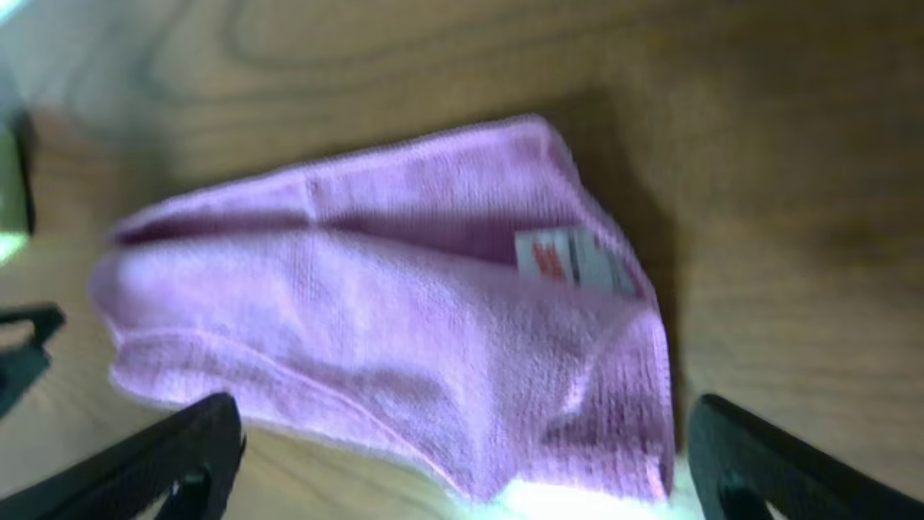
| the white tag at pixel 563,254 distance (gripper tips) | 80 mm |
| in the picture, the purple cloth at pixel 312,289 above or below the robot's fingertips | Above |
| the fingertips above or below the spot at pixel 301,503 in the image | Above |
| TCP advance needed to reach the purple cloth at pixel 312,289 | 110 mm |
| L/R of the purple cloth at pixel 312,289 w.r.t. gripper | Left |
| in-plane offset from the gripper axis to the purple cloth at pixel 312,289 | 65 mm to the left / 28 mm down |
